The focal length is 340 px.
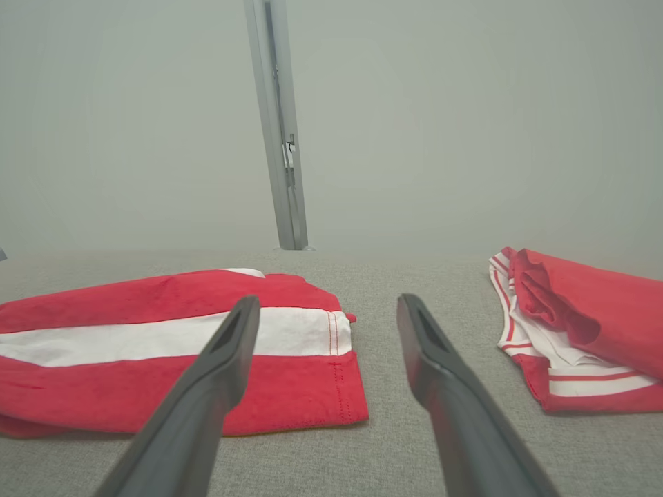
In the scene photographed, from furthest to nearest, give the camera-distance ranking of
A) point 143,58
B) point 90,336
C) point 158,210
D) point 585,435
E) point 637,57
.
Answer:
point 158,210 > point 143,58 > point 637,57 > point 90,336 > point 585,435

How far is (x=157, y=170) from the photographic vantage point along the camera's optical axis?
81.9 cm

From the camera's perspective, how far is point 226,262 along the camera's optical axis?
0.47 metres

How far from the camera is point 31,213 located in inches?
36.90

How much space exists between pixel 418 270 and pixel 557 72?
1.566 ft

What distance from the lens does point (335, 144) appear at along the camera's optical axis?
0.73m

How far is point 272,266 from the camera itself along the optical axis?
0.45 m

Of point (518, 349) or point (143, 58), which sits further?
point (143, 58)

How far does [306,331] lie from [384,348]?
69 mm

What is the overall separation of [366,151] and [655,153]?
1.723 ft

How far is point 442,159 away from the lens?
702 millimetres

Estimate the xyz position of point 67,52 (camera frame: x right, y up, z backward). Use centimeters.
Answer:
(-58.3, 43.5, -74.6)

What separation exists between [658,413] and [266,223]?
739 millimetres

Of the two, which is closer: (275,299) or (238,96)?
(275,299)

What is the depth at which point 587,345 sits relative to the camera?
23.0 centimetres

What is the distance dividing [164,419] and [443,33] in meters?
0.73

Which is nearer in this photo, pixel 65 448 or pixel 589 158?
pixel 65 448

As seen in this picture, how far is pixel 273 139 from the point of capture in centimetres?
74.9

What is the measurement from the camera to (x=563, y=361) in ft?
0.77

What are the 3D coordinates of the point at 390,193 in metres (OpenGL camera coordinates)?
(0.127, 0.118, -0.749)

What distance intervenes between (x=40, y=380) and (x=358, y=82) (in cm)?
66.9

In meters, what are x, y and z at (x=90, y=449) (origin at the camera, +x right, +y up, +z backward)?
(-0.158, -0.132, -0.204)

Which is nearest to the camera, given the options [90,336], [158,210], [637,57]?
[90,336]
